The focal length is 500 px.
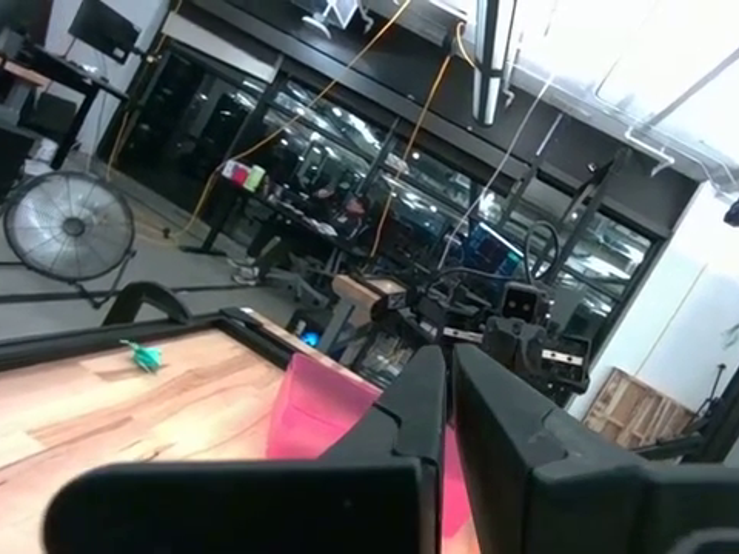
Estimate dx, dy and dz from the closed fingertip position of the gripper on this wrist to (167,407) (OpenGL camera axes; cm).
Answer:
(-22.5, -11.4, -41.8)

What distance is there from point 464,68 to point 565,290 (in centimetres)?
234.5

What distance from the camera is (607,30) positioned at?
3.333 m

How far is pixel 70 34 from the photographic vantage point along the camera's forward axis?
360.7 centimetres

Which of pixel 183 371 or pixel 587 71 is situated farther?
pixel 587 71

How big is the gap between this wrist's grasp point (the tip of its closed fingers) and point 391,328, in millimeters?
846

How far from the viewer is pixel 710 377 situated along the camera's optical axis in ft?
13.698

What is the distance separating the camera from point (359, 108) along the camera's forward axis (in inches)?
190.20

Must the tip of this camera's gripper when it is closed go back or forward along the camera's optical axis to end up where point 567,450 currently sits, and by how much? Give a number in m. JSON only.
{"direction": "back", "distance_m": 0.048}

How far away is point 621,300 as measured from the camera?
4.514 metres

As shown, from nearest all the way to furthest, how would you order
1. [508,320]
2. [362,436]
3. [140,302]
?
1. [362,436]
2. [508,320]
3. [140,302]

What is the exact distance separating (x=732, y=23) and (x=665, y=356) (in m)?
2.778

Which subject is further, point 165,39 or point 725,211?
point 165,39

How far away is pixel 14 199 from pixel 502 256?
9.650 feet

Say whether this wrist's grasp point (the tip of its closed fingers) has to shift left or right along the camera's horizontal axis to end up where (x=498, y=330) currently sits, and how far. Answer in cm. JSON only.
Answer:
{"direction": "right", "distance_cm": 13.2}

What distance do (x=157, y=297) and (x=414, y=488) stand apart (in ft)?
2.390

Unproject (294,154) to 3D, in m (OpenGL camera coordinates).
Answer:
(-0.699, 1.163, -4.826)

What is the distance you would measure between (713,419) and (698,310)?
4.371m

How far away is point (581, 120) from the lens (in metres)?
4.605

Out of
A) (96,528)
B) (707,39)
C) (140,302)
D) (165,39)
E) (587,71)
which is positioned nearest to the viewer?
(96,528)

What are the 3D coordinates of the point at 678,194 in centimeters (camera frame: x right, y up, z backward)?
(289.1, 77.2, -443.7)

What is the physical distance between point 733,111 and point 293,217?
11.771 ft

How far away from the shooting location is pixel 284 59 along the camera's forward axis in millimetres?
4945

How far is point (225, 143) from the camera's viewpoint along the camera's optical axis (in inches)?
193.65

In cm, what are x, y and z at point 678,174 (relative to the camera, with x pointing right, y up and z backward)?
(290.0, 96.2, -445.2)

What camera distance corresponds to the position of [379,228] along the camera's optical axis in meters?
4.651

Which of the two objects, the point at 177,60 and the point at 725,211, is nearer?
the point at 725,211
